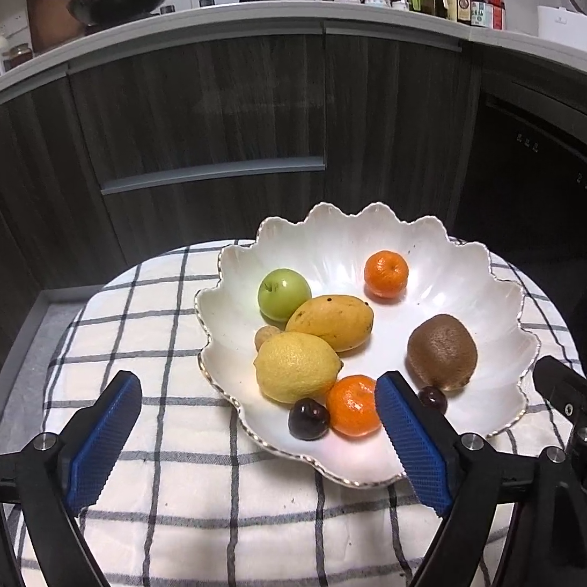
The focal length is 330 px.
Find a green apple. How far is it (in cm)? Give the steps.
Location: (285, 292)
Edge pixels: (262, 315), (299, 274)
Size in pixels = √((299 − 262)² + (315 − 274)²) = 55 px
Physical size ≈ 5.0 cm
Depth = focal length × physical size ÷ size in pixels = 330 × 5.0 ÷ 55 = 30.0 cm
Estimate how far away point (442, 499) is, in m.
0.06
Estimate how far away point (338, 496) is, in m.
0.20
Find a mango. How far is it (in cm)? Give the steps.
Location: (331, 322)
Edge pixels: (300, 305), (370, 335)
Size in pixels = √((370 − 300)² + (335 − 305)²) = 76 px
Physical size ≈ 6.5 cm
Depth = focal length × physical size ÷ size in pixels = 330 × 6.5 ÷ 76 = 28.2 cm
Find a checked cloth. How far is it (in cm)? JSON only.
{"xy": [164, 527], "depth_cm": 18.4}
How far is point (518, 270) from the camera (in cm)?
34.8
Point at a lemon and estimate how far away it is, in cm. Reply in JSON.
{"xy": [295, 367], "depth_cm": 22.5}
